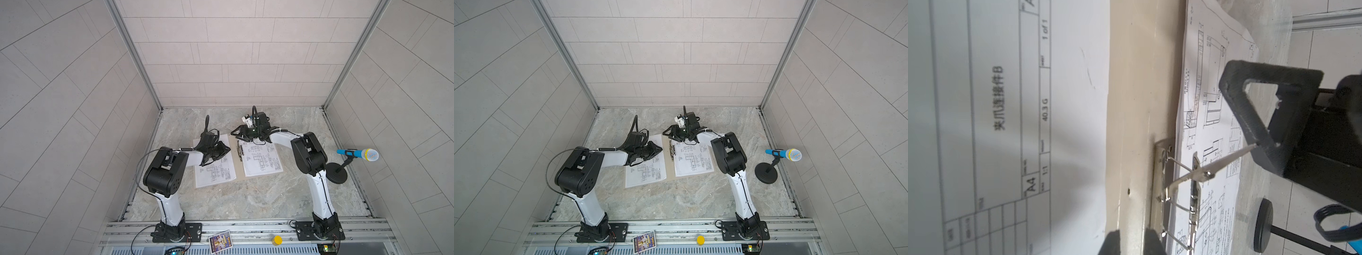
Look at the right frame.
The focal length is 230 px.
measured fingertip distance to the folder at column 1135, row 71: 8 centimeters
